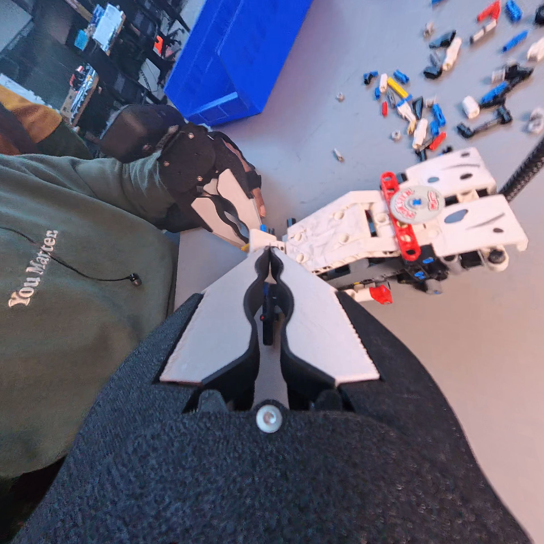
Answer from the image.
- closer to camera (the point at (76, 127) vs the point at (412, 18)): The point at (412, 18).
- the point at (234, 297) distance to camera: 9.3 centimeters.
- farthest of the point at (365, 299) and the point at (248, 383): The point at (365, 299).
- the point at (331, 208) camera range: 14.2 centimeters.
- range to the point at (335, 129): 27.9 centimeters.
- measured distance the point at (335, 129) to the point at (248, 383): 30.5 centimeters.
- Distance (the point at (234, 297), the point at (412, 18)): 37.6 centimeters.
